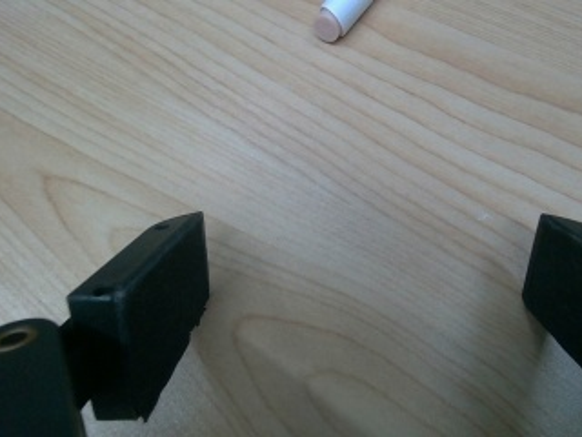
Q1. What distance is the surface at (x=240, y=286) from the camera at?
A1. Roughly 104mm

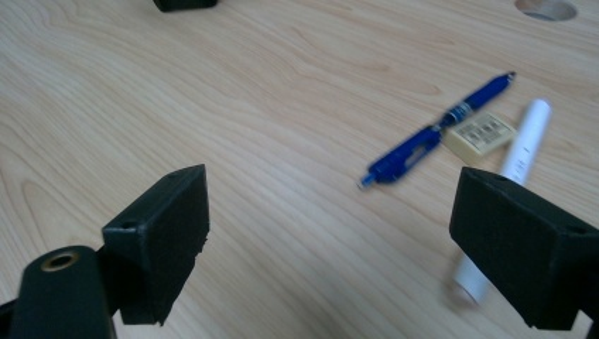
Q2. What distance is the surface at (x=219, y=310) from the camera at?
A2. Roughly 136mm

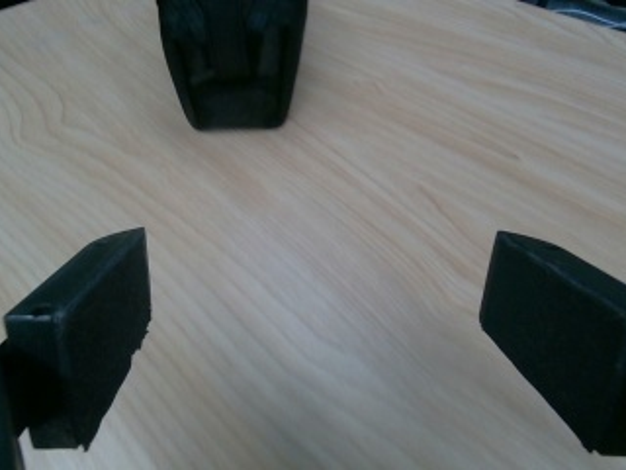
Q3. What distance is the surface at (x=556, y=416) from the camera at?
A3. Roughly 155mm

